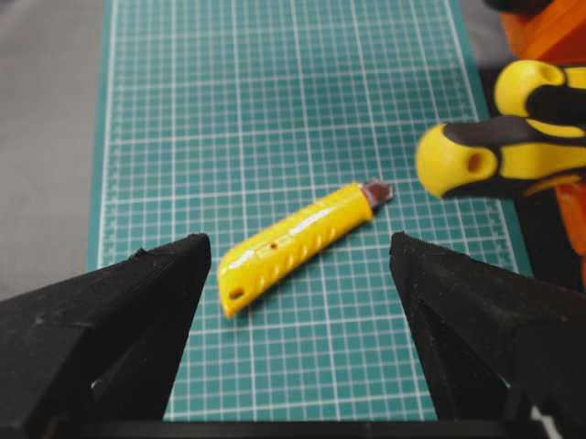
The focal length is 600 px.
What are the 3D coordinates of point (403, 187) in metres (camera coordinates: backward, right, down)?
(-0.417, 0.080, -0.029)

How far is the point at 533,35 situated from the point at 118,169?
0.921 ft

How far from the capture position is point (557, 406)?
3.05 inches

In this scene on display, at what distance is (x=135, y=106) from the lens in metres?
0.444

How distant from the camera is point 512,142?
0.216 metres

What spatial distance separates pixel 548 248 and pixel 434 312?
303 mm

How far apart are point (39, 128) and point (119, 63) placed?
79 millimetres

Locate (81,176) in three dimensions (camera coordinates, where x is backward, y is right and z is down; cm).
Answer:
(-42.1, -14.7, -3.7)

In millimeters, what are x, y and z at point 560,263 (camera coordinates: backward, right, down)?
(-392, 179, 23)

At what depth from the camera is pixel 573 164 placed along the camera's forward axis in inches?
8.93

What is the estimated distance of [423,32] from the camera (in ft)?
1.549

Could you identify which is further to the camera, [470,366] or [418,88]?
[418,88]

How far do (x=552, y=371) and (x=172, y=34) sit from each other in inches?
17.64

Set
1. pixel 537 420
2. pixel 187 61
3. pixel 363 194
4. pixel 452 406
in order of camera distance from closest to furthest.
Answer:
pixel 537 420 → pixel 452 406 → pixel 363 194 → pixel 187 61

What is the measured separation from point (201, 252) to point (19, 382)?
0.233ft

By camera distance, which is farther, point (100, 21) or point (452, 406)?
point (100, 21)

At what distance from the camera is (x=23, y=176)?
1.380 ft

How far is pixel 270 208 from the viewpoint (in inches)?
16.14

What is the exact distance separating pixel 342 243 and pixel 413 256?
0.268m

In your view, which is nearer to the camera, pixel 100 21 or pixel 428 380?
pixel 428 380

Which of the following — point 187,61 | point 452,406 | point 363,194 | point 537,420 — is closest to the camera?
point 537,420

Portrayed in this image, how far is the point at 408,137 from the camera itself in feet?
1.422

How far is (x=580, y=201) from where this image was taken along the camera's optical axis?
24.3 cm
